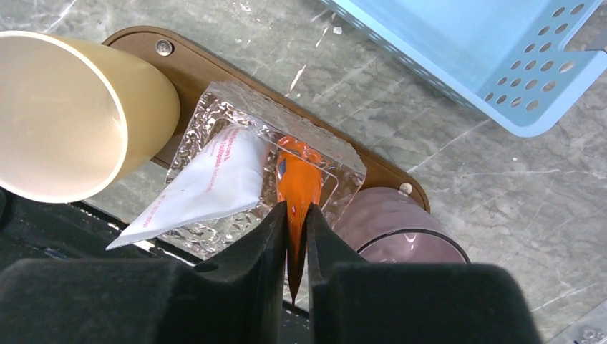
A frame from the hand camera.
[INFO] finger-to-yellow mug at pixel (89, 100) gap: 17.4 cm
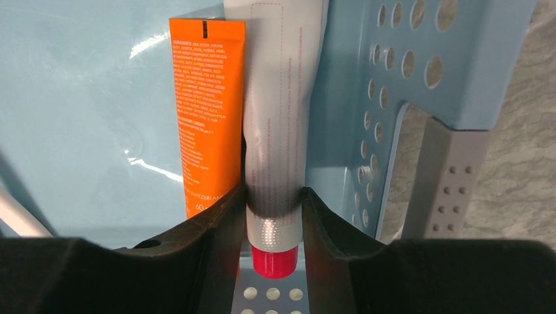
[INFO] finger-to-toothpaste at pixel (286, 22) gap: 8.1 cm
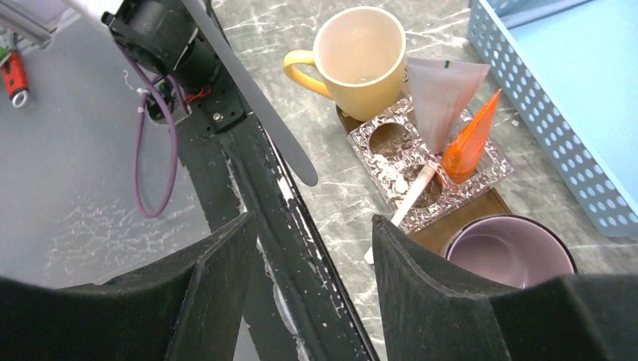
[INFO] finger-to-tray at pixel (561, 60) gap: 37.7 cm
